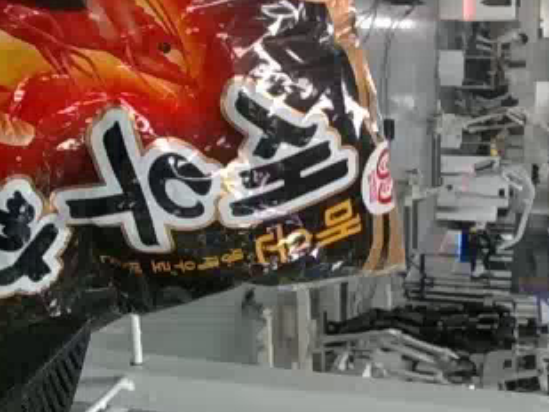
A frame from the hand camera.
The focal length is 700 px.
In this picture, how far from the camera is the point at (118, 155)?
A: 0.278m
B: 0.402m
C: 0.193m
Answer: C
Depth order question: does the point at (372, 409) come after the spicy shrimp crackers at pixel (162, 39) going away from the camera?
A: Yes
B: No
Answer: A
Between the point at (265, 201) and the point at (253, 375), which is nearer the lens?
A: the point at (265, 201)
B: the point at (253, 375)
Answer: A
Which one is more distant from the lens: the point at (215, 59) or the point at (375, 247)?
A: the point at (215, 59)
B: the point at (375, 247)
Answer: B
